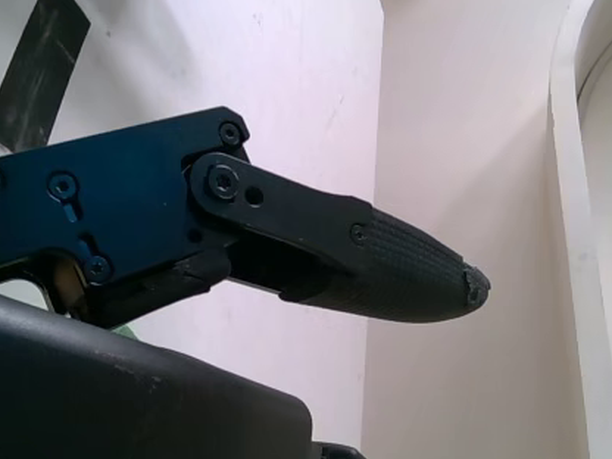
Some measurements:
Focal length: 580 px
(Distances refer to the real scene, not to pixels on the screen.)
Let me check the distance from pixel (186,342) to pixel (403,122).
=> 51.8 centimeters
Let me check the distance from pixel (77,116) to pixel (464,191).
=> 52.3 centimeters
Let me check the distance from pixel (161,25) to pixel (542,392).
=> 48.4 centimeters
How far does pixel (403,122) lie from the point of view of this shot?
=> 77.0 centimeters
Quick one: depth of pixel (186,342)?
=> 33.6 centimeters
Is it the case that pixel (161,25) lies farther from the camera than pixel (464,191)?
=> No
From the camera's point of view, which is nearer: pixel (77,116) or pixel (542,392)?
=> Pixel (77,116)
